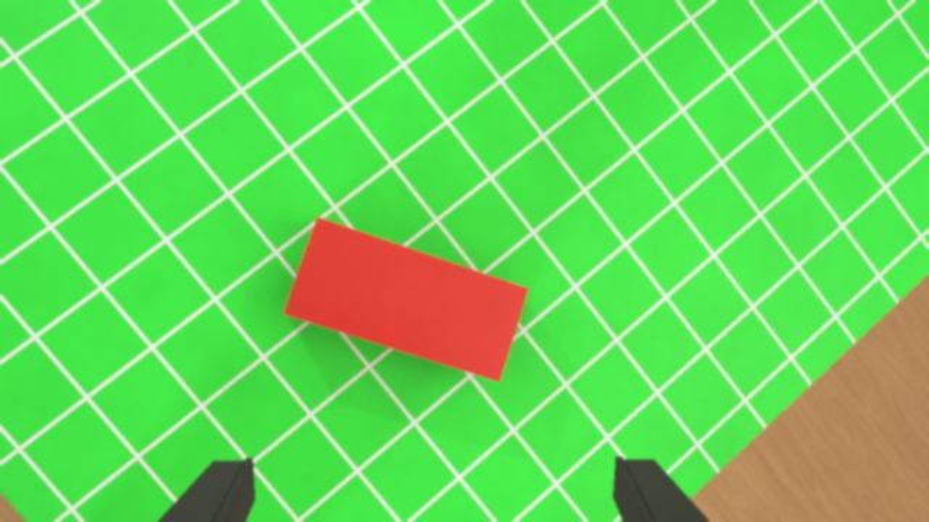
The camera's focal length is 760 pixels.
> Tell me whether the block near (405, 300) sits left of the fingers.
Yes
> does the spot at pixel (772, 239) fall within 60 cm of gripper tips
Yes
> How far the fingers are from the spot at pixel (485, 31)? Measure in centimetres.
~27.5 cm
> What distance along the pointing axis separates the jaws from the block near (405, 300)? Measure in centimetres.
~18.8 cm
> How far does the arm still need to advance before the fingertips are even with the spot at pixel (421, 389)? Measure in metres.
~0.203 m
